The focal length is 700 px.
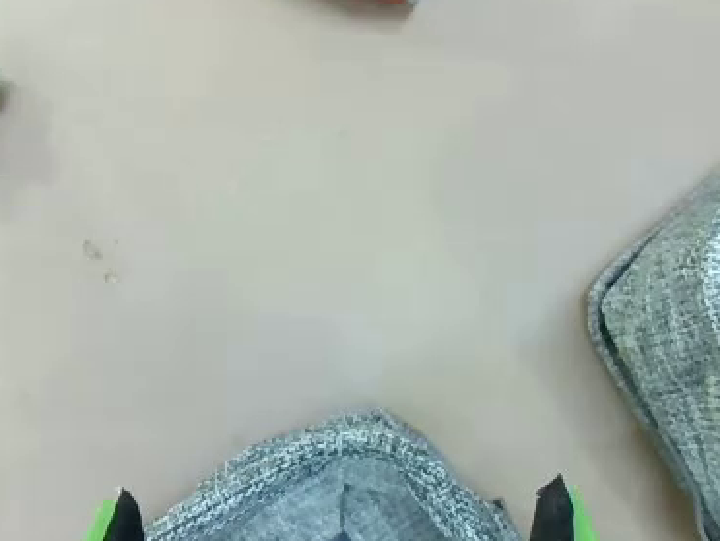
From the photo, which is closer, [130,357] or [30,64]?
[130,357]

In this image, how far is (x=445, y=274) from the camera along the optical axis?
9.62 inches

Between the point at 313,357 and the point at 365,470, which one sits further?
the point at 313,357

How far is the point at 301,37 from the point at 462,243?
102 mm

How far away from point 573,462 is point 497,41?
15.7 centimetres

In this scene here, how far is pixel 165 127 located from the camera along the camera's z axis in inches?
10.35

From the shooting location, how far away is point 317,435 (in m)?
0.162

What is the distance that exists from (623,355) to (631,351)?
1.0 cm

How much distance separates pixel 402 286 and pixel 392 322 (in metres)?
0.013

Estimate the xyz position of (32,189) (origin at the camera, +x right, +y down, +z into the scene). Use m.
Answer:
(-0.132, -0.035, 0.263)

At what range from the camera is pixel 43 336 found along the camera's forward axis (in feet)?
0.824

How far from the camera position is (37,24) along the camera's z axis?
0.278 meters

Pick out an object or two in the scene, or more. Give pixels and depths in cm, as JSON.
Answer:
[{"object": "counter", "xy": [309, 237], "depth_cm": 25.0}]

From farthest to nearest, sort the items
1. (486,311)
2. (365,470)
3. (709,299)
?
(486,311), (365,470), (709,299)

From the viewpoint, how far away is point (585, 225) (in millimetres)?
244

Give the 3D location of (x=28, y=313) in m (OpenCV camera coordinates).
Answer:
(-0.129, 0.015, 0.253)

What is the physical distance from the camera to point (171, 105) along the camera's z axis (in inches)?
10.41

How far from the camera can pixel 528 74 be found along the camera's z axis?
25.6 cm
